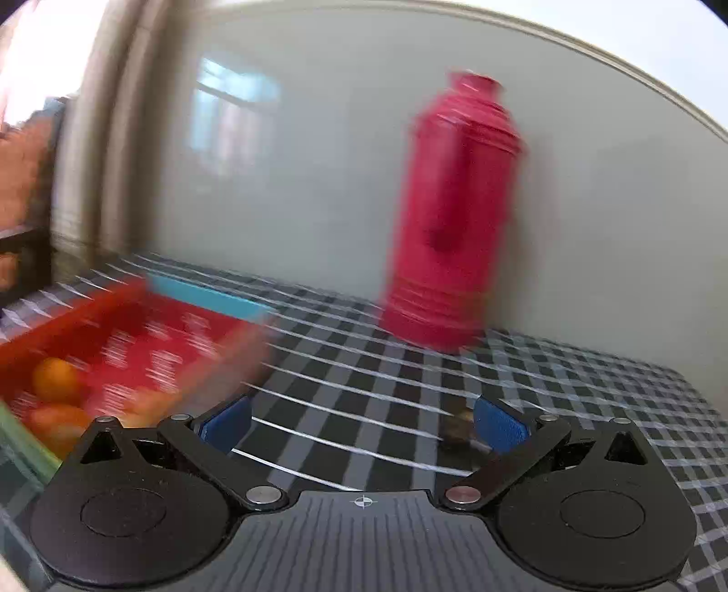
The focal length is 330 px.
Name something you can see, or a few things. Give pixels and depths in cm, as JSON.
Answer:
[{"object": "checked cloth", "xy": [591, 401], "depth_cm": 33.3}, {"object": "tall red flask", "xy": [455, 213], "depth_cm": 35.3}, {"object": "tray", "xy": [73, 313], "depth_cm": 22.0}]

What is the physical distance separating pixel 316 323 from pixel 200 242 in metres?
0.335

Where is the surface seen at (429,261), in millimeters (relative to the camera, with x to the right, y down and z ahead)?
(76, -61, 385)

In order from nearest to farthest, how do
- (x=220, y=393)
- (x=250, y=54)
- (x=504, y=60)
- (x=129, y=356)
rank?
(x=220, y=393)
(x=129, y=356)
(x=504, y=60)
(x=250, y=54)

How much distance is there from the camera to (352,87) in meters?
0.456

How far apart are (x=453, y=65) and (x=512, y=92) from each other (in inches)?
4.02

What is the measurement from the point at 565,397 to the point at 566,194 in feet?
1.051

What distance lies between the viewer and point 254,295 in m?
0.473

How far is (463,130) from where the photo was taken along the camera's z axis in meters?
0.295

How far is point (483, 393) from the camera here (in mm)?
326

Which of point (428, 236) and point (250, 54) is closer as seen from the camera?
point (428, 236)

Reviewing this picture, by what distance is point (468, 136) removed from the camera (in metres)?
0.320

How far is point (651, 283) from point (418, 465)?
0.560 metres

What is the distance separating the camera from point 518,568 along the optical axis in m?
0.036

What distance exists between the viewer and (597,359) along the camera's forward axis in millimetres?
454

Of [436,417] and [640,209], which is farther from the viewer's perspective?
[640,209]

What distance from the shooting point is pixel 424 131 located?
0.348 metres

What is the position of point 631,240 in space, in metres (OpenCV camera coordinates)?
(0.462, -0.128, 0.439)
